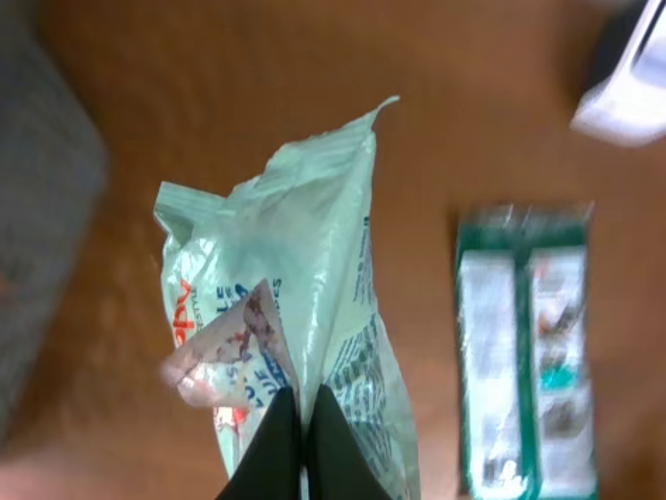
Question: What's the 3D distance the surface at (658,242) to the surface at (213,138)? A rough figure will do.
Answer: roughly 49 cm

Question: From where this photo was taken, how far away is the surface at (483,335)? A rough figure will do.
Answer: I'd estimate 46 cm.

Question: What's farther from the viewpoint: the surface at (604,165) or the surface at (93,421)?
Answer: The surface at (604,165) sits farther back.

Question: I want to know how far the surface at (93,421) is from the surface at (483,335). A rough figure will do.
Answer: Roughly 38 cm.

